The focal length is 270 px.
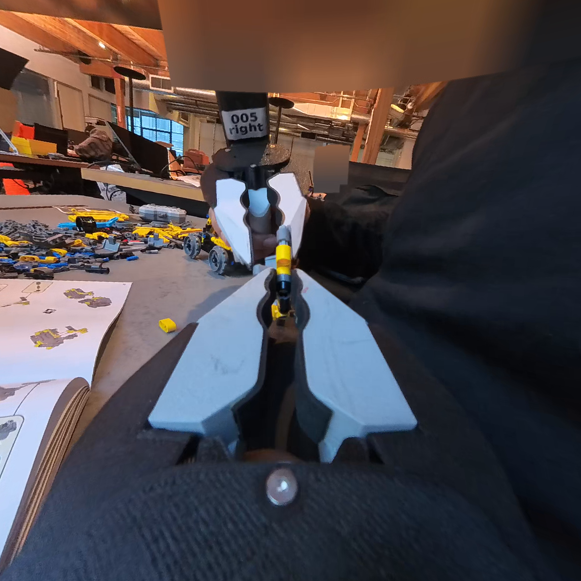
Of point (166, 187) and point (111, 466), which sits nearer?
point (111, 466)

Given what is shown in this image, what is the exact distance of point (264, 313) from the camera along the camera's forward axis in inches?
4.05

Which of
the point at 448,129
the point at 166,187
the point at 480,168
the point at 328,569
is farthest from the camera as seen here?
the point at 166,187

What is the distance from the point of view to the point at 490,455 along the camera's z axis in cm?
5.9

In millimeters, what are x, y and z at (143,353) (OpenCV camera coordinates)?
(-109, 47, 198)

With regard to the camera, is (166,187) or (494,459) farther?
(166,187)

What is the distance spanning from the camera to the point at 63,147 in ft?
11.82

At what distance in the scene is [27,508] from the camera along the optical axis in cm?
9.3

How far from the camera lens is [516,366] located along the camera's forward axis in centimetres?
11.8

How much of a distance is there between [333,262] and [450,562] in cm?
37.8

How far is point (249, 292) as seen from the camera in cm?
11.1

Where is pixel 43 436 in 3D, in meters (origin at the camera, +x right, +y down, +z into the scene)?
(-0.095, 0.056, 0.101)

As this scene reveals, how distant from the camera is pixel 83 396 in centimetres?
14.5

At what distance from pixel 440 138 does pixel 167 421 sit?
0.865 ft

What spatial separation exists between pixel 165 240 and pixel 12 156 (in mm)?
1811

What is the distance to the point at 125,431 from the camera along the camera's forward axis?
0.06 metres

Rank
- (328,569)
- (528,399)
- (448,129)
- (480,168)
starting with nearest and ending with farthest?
1. (328,569)
2. (528,399)
3. (480,168)
4. (448,129)

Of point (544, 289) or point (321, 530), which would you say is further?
point (544, 289)

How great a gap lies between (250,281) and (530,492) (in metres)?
0.13

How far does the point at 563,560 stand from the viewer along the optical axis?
0.09 metres

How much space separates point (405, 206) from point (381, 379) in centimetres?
19.6

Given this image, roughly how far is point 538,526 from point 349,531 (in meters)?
0.10

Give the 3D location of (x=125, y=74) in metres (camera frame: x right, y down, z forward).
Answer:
(-2.348, -3.061, 3.881)
